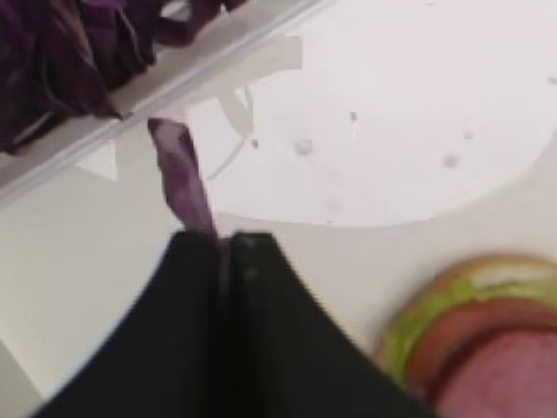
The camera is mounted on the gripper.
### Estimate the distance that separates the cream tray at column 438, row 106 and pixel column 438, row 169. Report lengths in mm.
21

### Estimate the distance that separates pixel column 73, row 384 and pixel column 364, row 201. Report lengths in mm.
203

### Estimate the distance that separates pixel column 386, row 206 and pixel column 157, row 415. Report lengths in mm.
210

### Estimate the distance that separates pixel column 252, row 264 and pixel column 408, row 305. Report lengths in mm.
191

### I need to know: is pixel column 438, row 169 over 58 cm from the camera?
No.

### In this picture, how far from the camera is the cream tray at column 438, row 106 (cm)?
27.0

